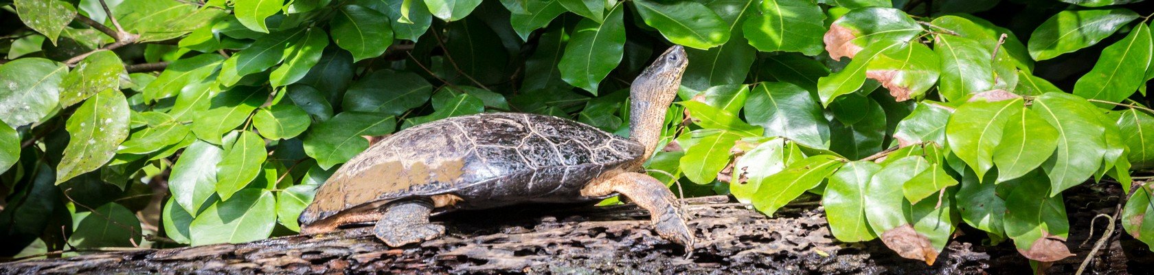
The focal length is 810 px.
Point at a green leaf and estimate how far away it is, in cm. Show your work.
Position in the image: (1076, 30)
Endpoints: (1027, 45), (1133, 12)
Apparent span = sqrt((1133 - 1027)**2 + (45 - 12)**2) = 111 px
True span ~ 8.0 cm
Depth = focal length * true span / apparent span = 810 * 8.0 / 111 = 58.4 cm
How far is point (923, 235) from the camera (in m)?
0.446
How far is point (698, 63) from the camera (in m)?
0.612
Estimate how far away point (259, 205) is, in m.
0.579
